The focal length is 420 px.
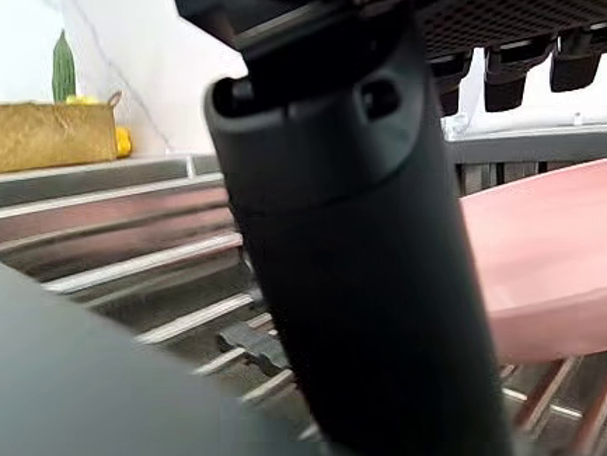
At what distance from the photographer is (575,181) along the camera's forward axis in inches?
10.39

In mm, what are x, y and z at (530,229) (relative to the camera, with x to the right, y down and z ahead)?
(139, 1, 255)

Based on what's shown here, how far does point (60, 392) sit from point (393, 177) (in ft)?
0.20

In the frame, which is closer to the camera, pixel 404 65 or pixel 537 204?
pixel 404 65

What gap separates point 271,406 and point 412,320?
0.12 metres

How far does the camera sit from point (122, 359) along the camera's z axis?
0.241 ft

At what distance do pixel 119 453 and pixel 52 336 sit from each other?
0.04 meters

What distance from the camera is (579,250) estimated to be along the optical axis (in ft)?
0.73

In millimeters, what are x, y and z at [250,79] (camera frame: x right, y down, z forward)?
(-7, -18, 54)

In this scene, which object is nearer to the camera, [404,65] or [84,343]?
[404,65]

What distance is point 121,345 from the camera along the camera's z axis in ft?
0.26

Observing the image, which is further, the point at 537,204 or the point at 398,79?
the point at 537,204

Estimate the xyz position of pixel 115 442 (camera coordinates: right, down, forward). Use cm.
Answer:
(-2.5, 2.8, 5.6)

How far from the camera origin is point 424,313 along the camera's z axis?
0.05m

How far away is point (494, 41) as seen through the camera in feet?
0.23

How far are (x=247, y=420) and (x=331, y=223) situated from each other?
0.109 feet

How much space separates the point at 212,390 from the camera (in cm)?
6.8

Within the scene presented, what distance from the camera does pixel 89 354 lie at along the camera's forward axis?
0.252 ft

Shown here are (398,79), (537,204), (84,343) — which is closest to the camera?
(398,79)

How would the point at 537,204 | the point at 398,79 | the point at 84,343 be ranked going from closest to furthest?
the point at 398,79 < the point at 84,343 < the point at 537,204

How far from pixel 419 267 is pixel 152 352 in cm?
5.2

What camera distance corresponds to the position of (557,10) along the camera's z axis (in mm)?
62

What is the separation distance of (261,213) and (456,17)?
3.9cm
